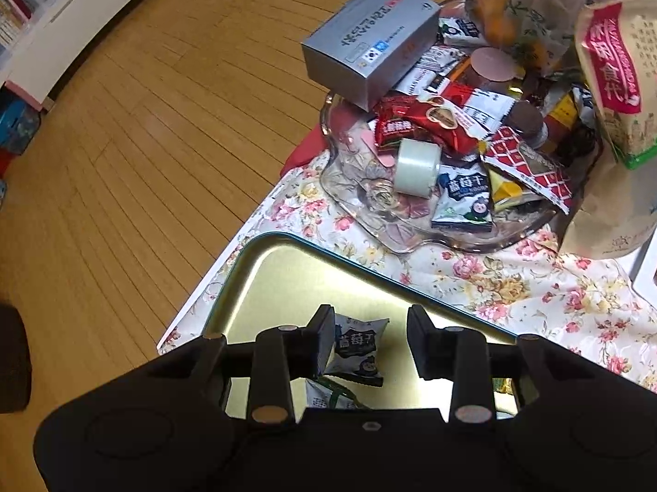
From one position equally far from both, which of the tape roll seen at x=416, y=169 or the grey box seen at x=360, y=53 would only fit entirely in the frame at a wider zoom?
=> the grey box
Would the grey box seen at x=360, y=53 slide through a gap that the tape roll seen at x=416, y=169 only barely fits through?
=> no
